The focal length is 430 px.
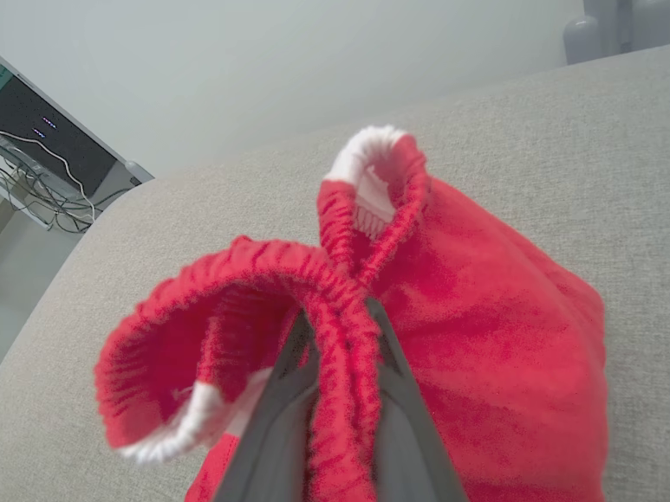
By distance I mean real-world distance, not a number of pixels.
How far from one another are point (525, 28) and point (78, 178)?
149.0 centimetres

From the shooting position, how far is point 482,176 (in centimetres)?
25.9

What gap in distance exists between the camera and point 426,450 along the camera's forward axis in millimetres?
61

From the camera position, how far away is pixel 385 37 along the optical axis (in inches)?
23.40

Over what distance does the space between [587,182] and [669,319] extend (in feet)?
0.28

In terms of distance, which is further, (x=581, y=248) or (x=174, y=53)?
(x=174, y=53)

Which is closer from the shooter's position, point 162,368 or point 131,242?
point 162,368

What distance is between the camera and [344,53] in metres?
0.63

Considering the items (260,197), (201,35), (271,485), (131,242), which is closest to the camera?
(271,485)

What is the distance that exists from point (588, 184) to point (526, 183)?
0.101ft

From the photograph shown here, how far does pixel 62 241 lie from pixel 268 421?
1.84 meters

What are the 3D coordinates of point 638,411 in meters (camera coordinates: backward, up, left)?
(-0.150, -0.059, -0.111)

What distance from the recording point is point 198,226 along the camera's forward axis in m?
0.42

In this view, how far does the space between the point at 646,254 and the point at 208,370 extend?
190 millimetres

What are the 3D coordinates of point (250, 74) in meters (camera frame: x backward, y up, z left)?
(-0.718, 0.291, 0.139)

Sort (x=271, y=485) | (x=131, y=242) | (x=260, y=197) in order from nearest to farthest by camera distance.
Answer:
1. (x=271, y=485)
2. (x=260, y=197)
3. (x=131, y=242)

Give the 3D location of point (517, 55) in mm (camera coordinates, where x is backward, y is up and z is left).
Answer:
(-560, 252, -235)

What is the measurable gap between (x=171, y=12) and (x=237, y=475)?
75.8 centimetres

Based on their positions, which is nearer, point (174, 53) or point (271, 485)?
point (271, 485)

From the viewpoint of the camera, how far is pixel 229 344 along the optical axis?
0.09 metres

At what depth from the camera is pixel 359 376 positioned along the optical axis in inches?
2.82

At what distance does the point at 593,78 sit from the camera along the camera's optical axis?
0.912 ft

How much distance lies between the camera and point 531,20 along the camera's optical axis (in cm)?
51.9
